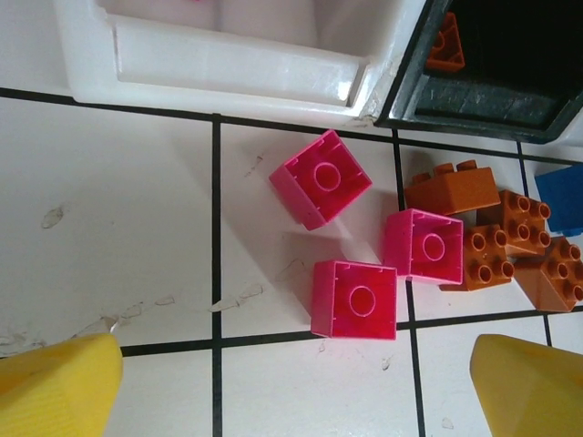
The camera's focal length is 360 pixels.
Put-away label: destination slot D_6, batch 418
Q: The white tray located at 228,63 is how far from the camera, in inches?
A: 5.1in
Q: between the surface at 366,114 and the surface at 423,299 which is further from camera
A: The surface at 423,299
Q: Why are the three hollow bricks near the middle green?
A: They are pink, not green.
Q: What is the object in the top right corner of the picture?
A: A black plastic bin
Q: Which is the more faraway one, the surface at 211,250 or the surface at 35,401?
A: The surface at 211,250
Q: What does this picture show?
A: Pink, orange and blue toy bricks lie on a white tiled surface near a white bin and a black bin, with two yellow gripper fingers at the bottom corners.
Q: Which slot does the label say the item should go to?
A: D_6
